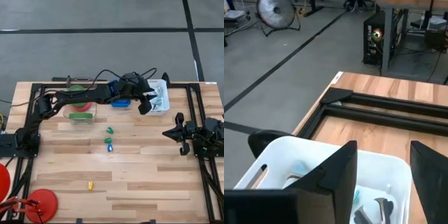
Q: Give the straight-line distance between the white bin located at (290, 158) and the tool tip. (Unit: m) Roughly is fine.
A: Approx. 0.23 meters
